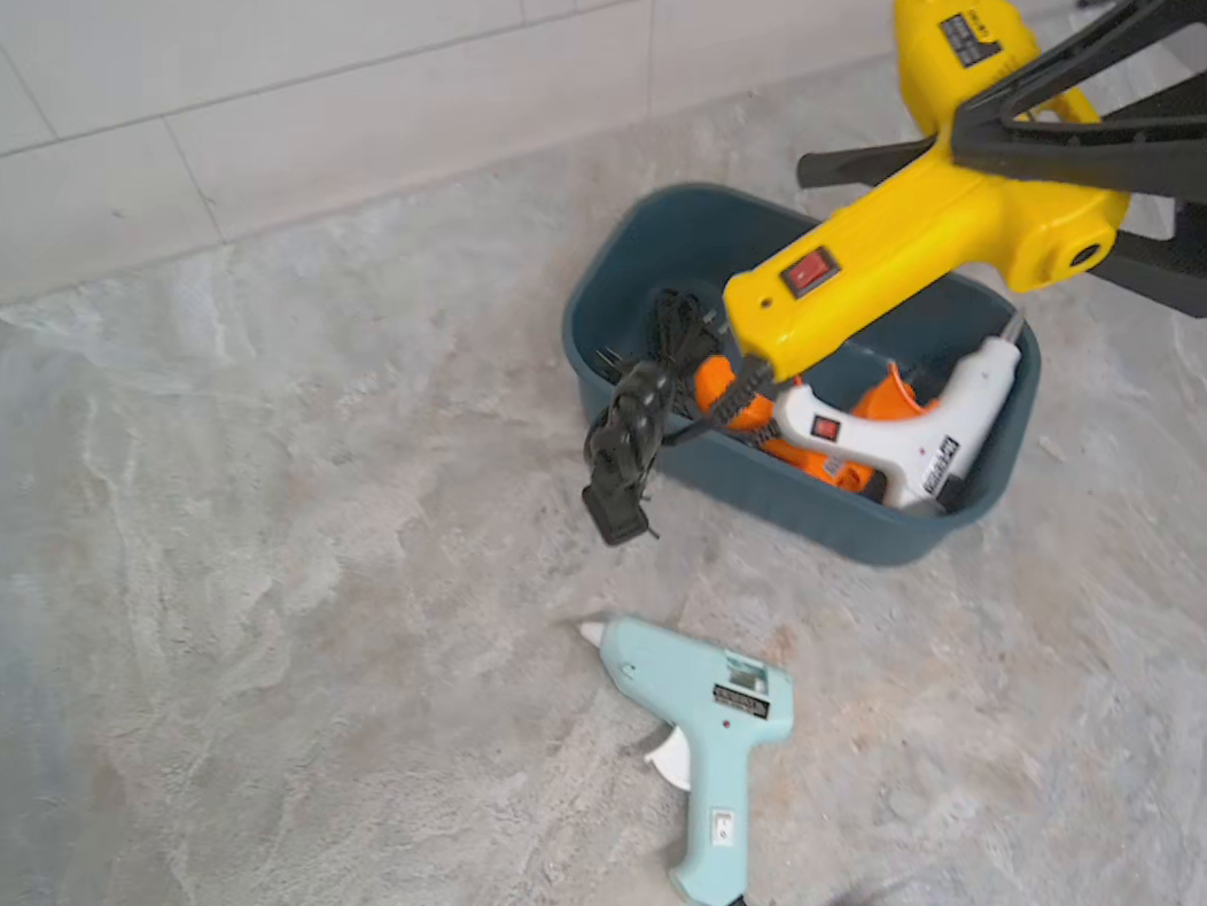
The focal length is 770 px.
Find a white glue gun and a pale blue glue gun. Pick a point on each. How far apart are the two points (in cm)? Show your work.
White glue gun: pixel (927, 448), depth ≈ 40.9 cm
Pale blue glue gun: pixel (721, 696), depth ≈ 36.5 cm
Difference in the image plane ≈ 16.3 cm
Depth difference = 40.9 - 36.5 = 4.4 cm
Total distance = √(difference in the image plane² + depth difference²) = √(16.3² + 4.4²) = 16.9 cm
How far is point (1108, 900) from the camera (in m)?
0.354
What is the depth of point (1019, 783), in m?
0.375
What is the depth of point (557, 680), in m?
0.389
